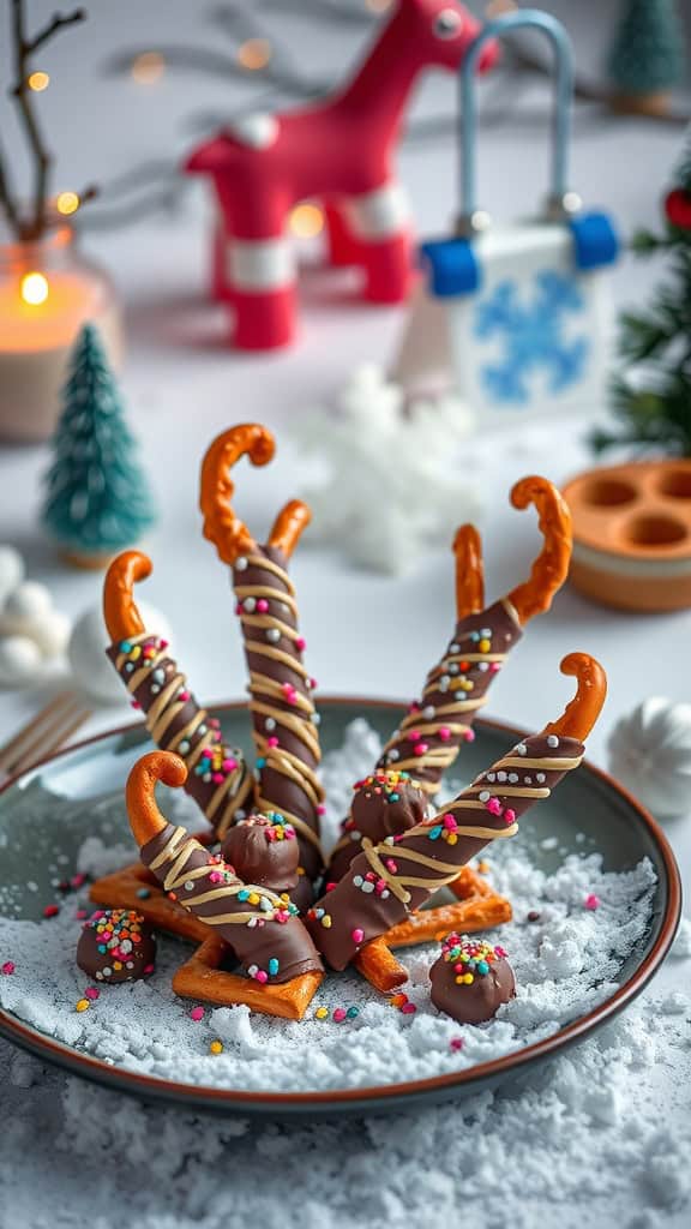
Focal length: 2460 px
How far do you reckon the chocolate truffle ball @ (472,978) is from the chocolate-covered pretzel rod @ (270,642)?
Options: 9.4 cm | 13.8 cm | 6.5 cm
13.8 cm
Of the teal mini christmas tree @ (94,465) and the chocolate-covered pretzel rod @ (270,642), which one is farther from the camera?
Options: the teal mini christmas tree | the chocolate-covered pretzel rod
the teal mini christmas tree
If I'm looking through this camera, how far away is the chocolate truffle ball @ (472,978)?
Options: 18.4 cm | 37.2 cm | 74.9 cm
74.9 cm
